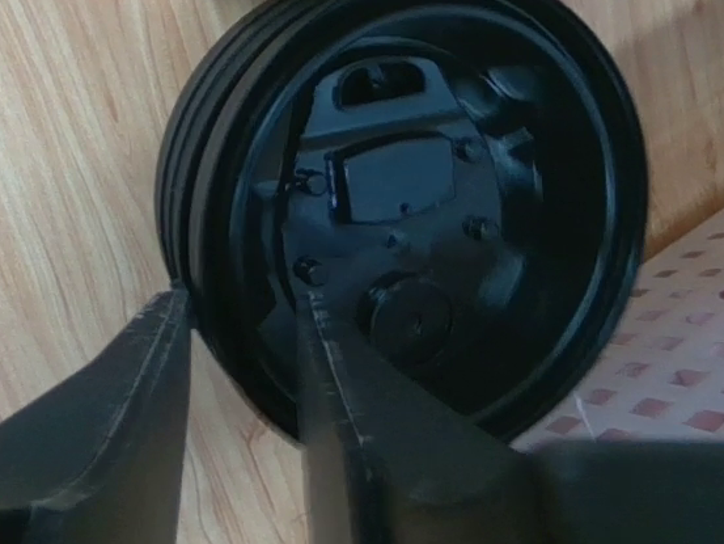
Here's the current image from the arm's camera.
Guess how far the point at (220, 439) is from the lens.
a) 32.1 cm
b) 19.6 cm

b

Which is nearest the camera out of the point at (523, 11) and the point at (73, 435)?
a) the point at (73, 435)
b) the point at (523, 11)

a

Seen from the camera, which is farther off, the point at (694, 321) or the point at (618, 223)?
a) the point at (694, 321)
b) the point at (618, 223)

a

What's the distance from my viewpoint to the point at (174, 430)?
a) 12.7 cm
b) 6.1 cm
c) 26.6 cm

a

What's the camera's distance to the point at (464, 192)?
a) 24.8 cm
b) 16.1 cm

b

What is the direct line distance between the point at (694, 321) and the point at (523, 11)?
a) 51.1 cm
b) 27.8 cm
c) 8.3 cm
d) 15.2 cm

c

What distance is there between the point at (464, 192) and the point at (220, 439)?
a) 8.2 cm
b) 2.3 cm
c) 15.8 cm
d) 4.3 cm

a

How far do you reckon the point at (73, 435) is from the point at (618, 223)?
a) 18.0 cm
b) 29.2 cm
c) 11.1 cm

c

